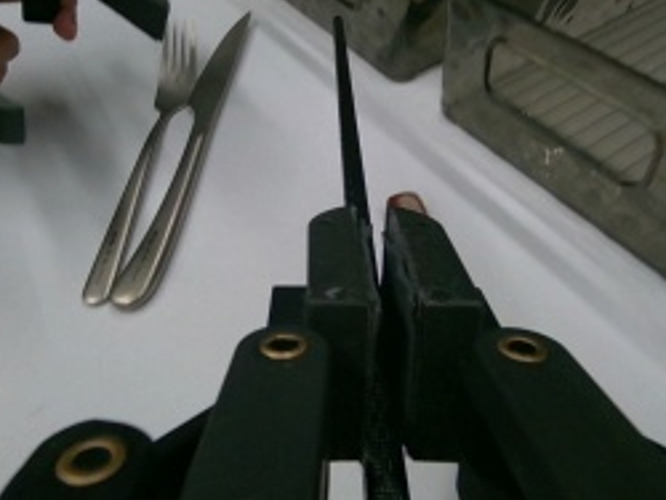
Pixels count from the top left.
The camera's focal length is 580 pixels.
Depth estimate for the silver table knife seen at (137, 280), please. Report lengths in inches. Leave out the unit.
9.9
